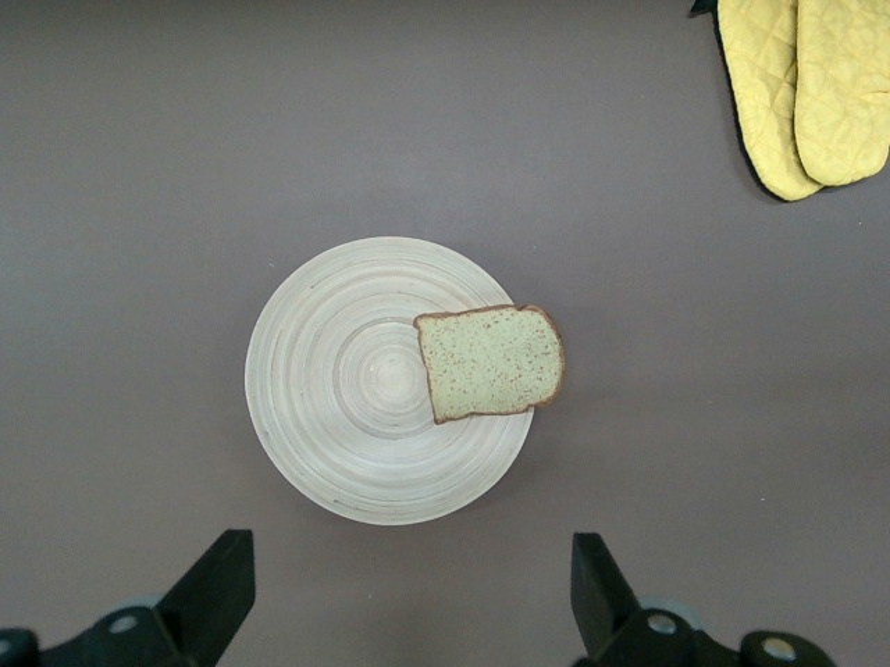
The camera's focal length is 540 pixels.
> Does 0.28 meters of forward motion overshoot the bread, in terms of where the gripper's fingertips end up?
No
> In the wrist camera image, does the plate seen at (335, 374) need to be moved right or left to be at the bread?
right
